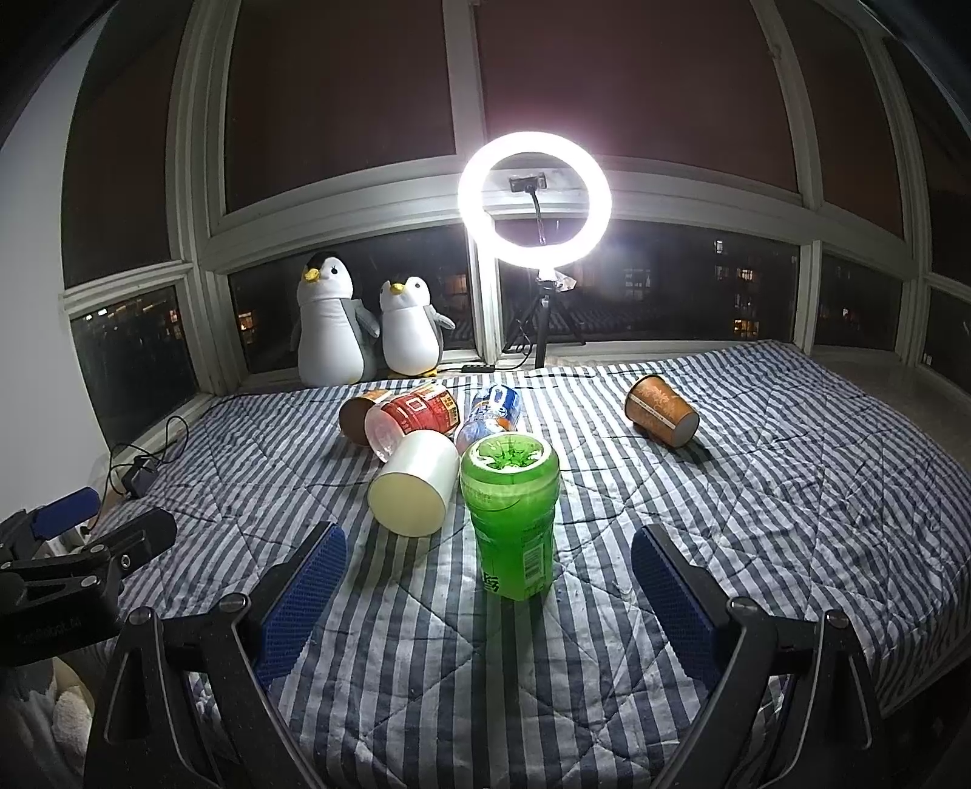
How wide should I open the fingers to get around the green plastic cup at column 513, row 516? about 0.056 meters
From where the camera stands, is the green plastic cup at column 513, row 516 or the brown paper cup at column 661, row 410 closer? the green plastic cup
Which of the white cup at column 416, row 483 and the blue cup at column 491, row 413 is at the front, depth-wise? the white cup
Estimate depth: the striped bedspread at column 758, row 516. about 0.302 meters
